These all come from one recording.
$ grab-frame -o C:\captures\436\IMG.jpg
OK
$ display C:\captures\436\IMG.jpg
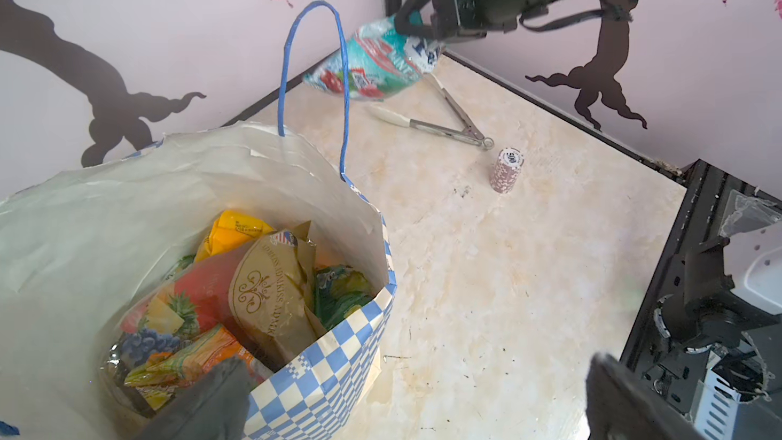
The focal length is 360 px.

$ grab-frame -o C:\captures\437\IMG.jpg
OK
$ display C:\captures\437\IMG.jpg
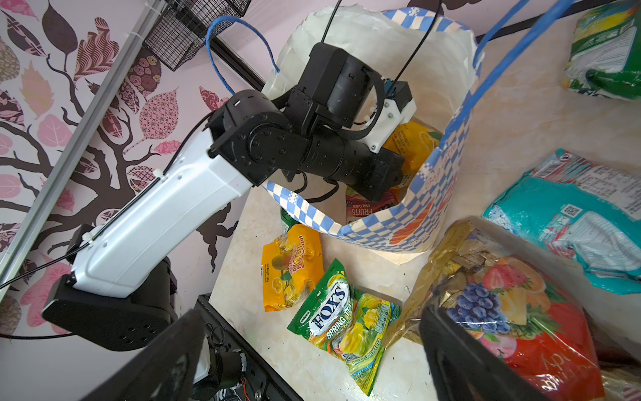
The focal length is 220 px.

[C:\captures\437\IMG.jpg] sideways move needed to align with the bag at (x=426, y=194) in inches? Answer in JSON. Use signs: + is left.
{"left_in": -4.1}
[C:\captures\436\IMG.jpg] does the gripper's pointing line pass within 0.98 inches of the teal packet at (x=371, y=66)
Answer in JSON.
{"estimate": false}
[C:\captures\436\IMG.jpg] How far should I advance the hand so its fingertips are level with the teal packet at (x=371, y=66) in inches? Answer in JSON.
{"estimate_in": 12.0}
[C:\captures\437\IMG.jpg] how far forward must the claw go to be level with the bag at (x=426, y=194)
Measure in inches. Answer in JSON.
{"estimate_in": 5.0}
